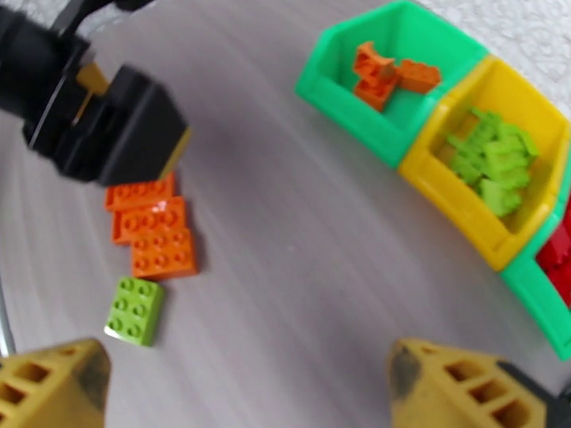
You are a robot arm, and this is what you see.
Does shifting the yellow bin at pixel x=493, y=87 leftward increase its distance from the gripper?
no
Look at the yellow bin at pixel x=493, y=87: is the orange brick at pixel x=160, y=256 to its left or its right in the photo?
left
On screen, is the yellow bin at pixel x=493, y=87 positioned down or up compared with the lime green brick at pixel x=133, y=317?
up
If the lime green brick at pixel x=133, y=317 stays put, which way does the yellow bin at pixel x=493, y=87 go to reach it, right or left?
left
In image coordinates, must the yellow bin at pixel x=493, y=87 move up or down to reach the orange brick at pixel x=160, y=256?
down
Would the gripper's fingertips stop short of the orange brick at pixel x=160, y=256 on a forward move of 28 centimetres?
no
